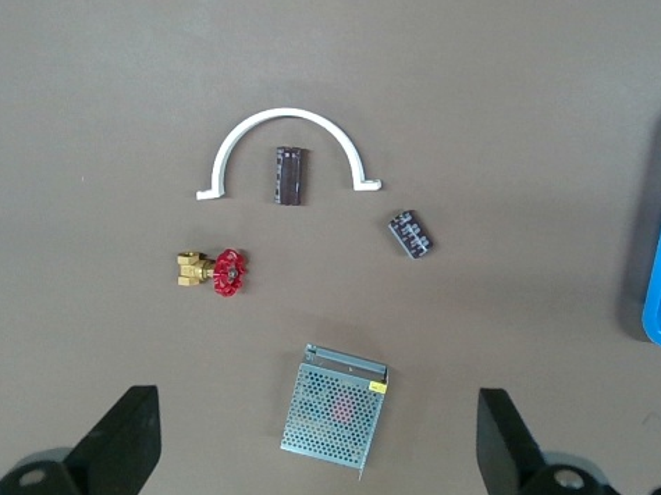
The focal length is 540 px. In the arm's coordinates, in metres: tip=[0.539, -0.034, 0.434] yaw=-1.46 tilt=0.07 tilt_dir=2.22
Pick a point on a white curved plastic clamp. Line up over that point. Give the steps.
White curved plastic clamp: pixel (362, 184)
Where the gripper would land: (367, 221)
Offset right in the image ~ -0.003 m
Offset up in the image ~ 0.043 m
Image right, in the arm's axes = (cos(yaw), sin(yaw)) = (cos(-1.46), sin(-1.46)) = (0.111, -0.994)
Image up, in the arm's axes = (-sin(yaw), cos(yaw)) = (0.994, 0.111)
Move = offset right * image right + offset up * image up = -0.003 * (0.111, -0.994) + 0.043 * (0.994, 0.111) = (0.042, 0.008) m
Target = tip + move = (0.539, -0.034) + (0.042, 0.008) = (0.581, -0.026) m
Length of the move = sqrt(0.042**2 + 0.008**2) = 0.043 m
Lined up to begin with (within 0.02 m)? 0.043 >= 0.02, so no
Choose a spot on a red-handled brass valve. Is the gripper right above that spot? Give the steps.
Red-handled brass valve: pixel (226, 270)
Where the gripper would land: (367, 221)
Offset right in the image ~ -0.151 m
Offset up in the image ~ -0.047 m
Image right, in the arm's axes = (cos(yaw), sin(yaw)) = (cos(-1.46), sin(-1.46)) = (0.111, -0.994)
Image up, in the arm's axes = (-sin(yaw), cos(yaw)) = (0.994, 0.111)
Move = offset right * image right + offset up * image up = -0.151 * (0.111, -0.994) + (-0.047) * (0.994, 0.111) = (-0.063, 0.145) m
Target = tip + move = (0.539, -0.034) + (-0.063, 0.145) = (0.476, 0.111) m
Length of the move = sqrt((-0.063)**2 + 0.145**2) = 0.158 m
Lined up (within 0.02 m)? 0.158 >= 0.02, so no
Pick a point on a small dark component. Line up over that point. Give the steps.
Small dark component: pixel (290, 159)
Where the gripper would land: (367, 221)
Offset right in the image ~ -0.080 m
Offset up in the image ~ 0.071 m
Image right, in the arm's axes = (cos(yaw), sin(yaw)) = (cos(-1.46), sin(-1.46)) = (0.111, -0.994)
Image up, in the arm's axes = (-sin(yaw), cos(yaw)) = (0.994, 0.111)
Move = offset right * image right + offset up * image up = -0.080 * (0.111, -0.994) + 0.071 * (0.994, 0.111) = (0.062, 0.087) m
Target = tip + move = (0.539, -0.034) + (0.062, 0.087) = (0.601, 0.053) m
Length of the move = sqrt(0.062**2 + 0.087**2) = 0.107 m
Lined up to begin with (within 0.02 m)? 0.107 >= 0.02, so no
